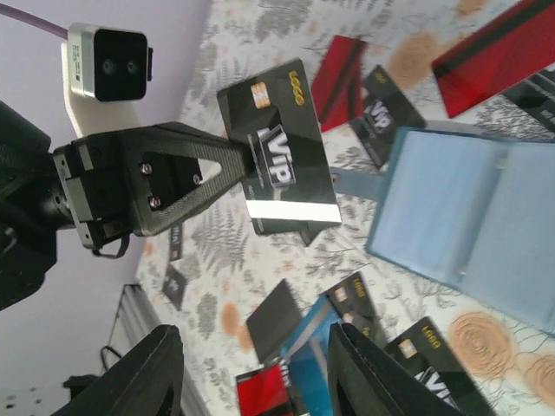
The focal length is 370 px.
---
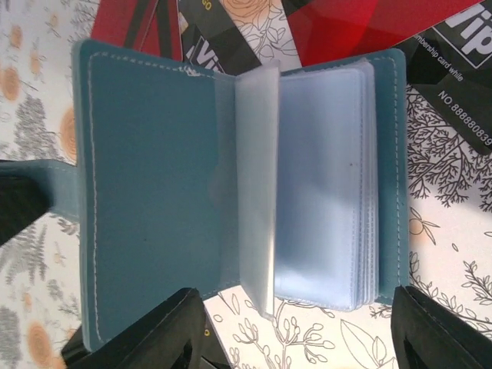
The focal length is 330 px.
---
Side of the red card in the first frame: right.
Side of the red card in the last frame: right.
